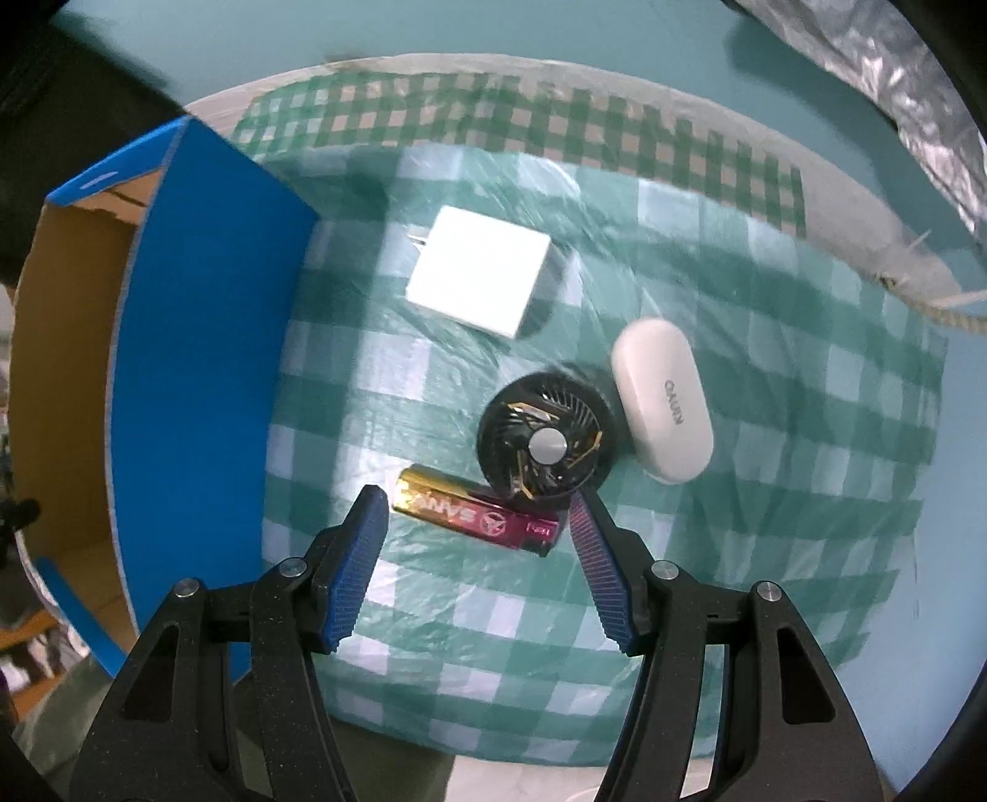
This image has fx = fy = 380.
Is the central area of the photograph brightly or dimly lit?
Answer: Brightly lit.
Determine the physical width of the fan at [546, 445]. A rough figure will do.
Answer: Around 56 millimeters
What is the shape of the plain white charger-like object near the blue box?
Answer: It has a roughly square face.
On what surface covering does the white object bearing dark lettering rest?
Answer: It rests on a green and white checked tablecloth.
